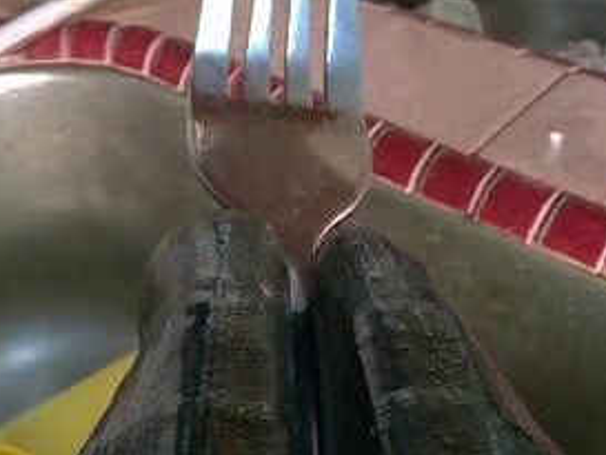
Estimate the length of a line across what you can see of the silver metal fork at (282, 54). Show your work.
Real span ~ 2.3 cm
Edge pixels: (196, 54), (360, 54)
Apparent span = 360 - 196 = 164 px
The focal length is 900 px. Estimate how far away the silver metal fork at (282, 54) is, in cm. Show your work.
Depth = focal length * real span / apparent span = 900 * 2.3 / 164 = 12.6 cm
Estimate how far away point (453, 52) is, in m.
0.321
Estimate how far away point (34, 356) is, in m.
0.394
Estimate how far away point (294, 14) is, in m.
0.123
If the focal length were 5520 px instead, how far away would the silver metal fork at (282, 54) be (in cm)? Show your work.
Depth = focal length * real span / apparent span = 5520 * 2.3 / 164 = 77.4 cm
